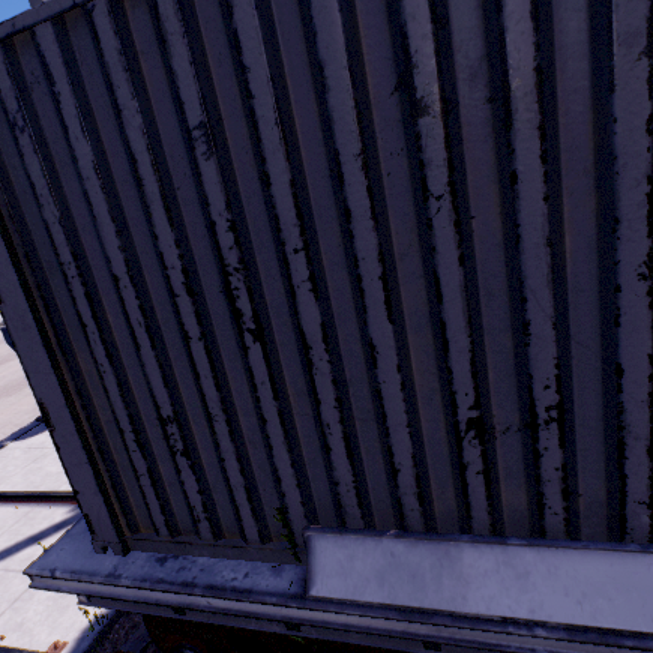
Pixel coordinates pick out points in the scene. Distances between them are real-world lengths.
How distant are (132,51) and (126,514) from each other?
230cm

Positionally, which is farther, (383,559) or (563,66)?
(383,559)

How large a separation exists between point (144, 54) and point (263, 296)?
1.01 m

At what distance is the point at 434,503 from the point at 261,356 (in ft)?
3.23

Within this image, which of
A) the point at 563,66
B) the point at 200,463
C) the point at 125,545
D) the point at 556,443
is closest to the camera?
the point at 563,66

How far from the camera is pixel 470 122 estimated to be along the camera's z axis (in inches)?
62.4

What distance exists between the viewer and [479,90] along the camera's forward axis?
5.09ft

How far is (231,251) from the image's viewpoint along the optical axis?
6.37ft

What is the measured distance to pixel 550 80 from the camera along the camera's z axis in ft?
4.86

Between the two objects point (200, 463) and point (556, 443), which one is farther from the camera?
point (200, 463)

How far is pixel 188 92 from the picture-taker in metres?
1.78

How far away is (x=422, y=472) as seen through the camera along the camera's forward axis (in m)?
2.04

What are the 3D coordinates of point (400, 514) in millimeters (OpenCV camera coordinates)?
(324, 835, 2127)

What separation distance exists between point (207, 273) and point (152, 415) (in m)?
0.85

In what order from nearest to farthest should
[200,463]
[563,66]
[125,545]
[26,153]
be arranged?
[563,66]
[26,153]
[200,463]
[125,545]

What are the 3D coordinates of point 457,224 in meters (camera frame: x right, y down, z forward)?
(0.45, -0.35, 1.67)

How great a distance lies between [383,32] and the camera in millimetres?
1573

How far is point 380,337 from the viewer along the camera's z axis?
6.16 ft

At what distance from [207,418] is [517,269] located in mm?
1500

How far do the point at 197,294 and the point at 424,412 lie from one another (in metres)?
1.08

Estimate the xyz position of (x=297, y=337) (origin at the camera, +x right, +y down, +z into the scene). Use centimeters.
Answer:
(-12, 5, 200)

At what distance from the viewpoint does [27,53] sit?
1.95 metres

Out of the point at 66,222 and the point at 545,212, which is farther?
the point at 66,222
